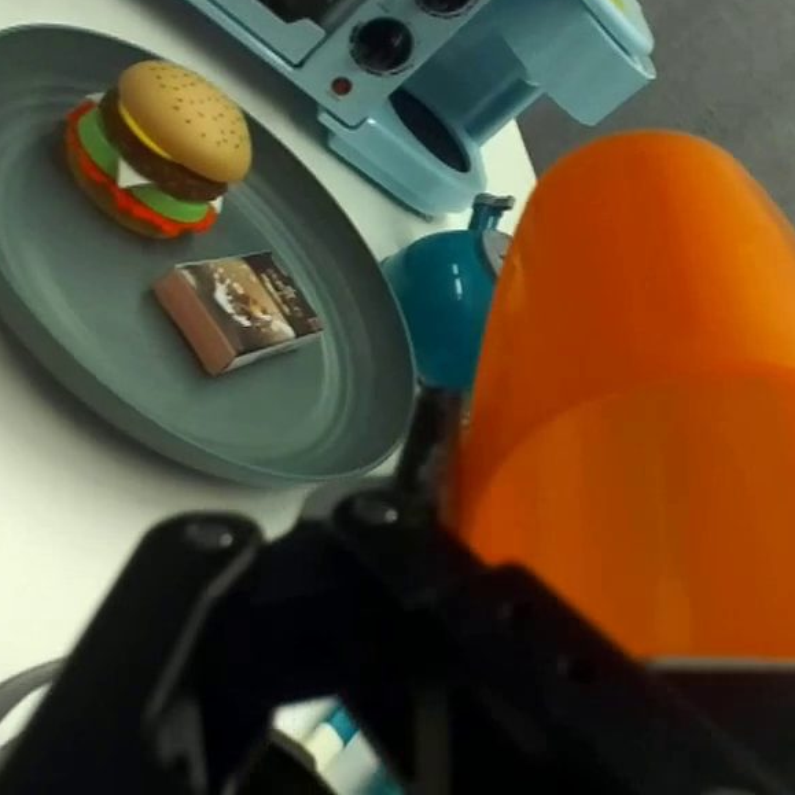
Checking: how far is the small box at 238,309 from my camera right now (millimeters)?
446 mm
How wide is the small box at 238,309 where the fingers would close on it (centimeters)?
5.0 cm
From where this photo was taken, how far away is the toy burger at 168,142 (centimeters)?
42.8 cm
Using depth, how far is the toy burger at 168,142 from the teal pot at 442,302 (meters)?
0.213 m
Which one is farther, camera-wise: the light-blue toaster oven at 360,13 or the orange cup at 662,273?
The light-blue toaster oven
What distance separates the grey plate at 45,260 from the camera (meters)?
0.404 m
